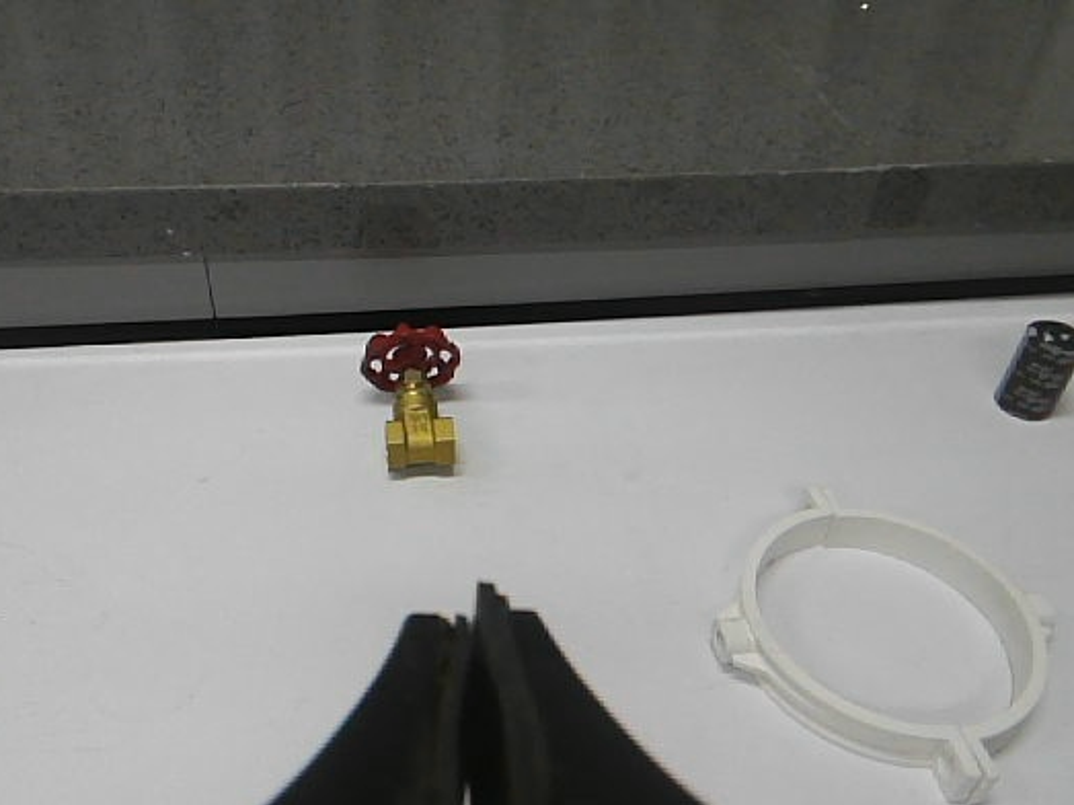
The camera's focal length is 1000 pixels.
Input: From end to end, how long is the capacitor near (1052, 348) in cm?
Output: 5.3 centimetres
